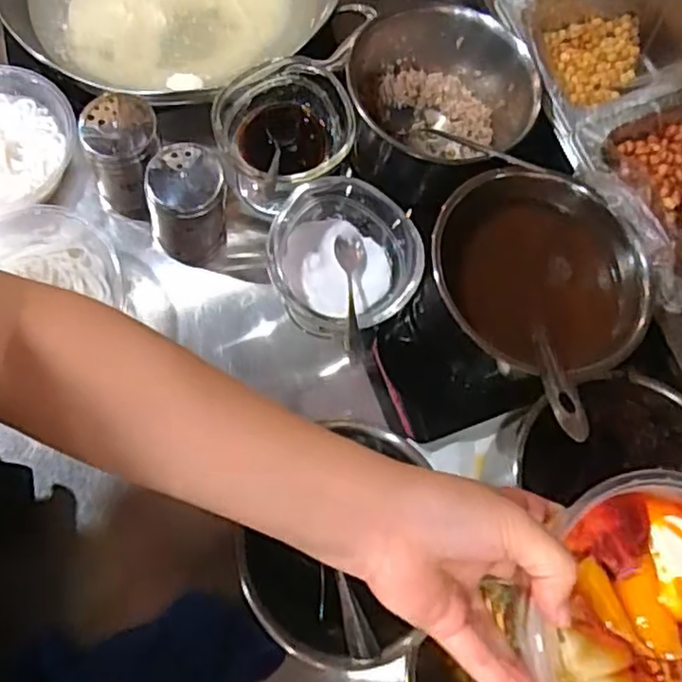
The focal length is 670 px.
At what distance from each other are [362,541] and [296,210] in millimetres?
287

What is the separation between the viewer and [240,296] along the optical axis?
768mm

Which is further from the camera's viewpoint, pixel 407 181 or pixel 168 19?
pixel 168 19

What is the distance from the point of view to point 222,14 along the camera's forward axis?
668 millimetres

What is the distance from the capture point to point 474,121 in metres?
0.633

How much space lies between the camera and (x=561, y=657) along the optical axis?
358mm

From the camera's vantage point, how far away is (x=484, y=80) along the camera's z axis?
61.7 centimetres

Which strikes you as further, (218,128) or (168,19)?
(168,19)

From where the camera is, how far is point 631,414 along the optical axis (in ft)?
1.771

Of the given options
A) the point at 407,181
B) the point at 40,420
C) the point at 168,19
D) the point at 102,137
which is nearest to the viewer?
the point at 40,420

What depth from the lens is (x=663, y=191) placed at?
56.5cm

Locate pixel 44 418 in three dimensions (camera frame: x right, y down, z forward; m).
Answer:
(-0.145, 0.033, 0.330)

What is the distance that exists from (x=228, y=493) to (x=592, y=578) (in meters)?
0.180

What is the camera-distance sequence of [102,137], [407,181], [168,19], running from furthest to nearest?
1. [168,19]
2. [407,181]
3. [102,137]

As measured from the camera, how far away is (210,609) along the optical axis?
20.44 inches

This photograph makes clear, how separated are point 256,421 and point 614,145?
0.401 metres

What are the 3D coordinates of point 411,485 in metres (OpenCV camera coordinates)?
(0.030, 0.060, 0.338)

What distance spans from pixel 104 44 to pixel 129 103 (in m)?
0.194

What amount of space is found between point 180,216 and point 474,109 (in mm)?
311

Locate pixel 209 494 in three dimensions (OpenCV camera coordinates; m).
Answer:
(-0.064, 0.066, 0.335)

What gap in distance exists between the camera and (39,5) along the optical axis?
2.030ft

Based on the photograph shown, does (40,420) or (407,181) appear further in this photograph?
(407,181)

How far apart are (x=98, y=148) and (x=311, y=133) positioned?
18.0cm
